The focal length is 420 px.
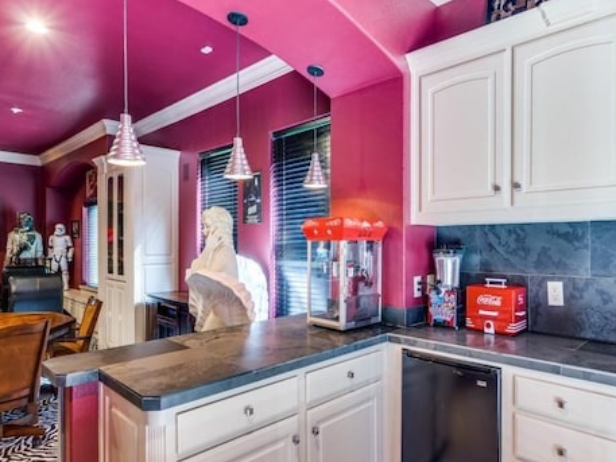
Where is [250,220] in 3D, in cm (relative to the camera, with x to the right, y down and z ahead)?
(-53, -9, 384)

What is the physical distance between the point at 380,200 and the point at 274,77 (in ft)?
5.59

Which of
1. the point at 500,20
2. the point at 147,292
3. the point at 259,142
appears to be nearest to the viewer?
the point at 500,20

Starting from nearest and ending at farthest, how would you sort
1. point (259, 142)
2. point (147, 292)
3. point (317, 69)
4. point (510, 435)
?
point (510, 435) → point (317, 69) → point (259, 142) → point (147, 292)

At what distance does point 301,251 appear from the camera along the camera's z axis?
341 cm

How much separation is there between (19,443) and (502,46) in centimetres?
386

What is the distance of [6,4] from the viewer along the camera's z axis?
272cm

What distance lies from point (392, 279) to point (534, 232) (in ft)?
2.58

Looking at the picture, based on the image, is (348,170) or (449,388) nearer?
(449,388)

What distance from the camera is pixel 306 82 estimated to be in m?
3.32

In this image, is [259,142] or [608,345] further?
[259,142]

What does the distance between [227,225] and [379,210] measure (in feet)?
3.78

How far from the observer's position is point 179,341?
199cm

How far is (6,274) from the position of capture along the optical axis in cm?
617

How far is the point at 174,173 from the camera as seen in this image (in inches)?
185

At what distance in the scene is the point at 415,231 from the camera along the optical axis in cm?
243

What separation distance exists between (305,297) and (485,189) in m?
1.72

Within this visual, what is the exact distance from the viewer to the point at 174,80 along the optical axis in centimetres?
390

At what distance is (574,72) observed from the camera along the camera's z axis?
1.84m

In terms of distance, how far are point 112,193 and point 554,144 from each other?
4.41m

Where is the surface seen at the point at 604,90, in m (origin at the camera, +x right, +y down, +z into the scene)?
(1.23, -0.58, 1.76)

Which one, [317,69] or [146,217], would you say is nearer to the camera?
[317,69]

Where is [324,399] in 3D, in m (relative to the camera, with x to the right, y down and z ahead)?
(0.07, 0.74, 1.81)
